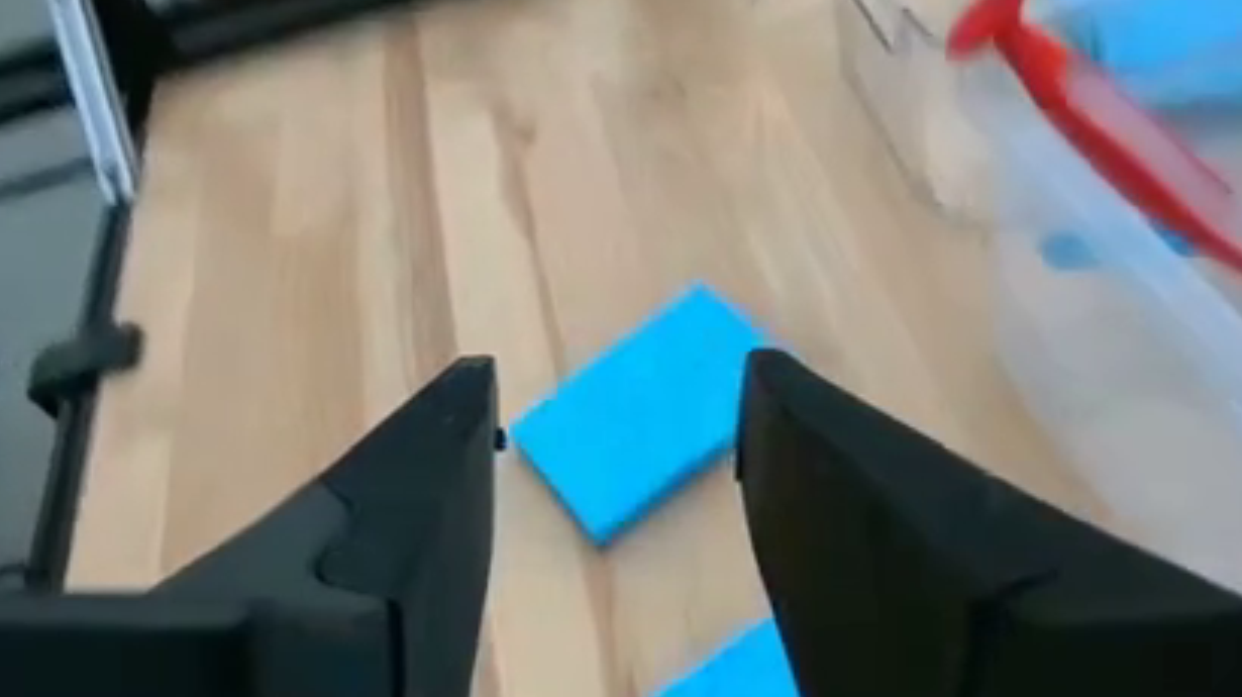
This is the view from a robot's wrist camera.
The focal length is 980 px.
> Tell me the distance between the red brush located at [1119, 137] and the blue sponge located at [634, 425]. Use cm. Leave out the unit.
19.4
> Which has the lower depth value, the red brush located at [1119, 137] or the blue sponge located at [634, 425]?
red brush
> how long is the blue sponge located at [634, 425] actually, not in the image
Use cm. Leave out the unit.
10.4
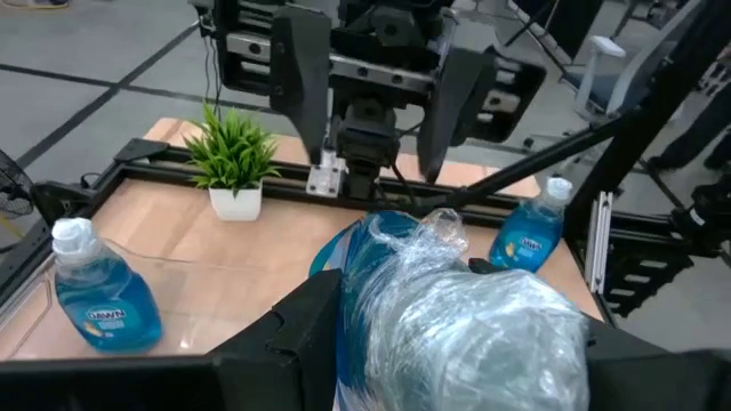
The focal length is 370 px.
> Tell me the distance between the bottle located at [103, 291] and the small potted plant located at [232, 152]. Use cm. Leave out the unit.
21.0
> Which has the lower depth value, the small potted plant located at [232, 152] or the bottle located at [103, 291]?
bottle
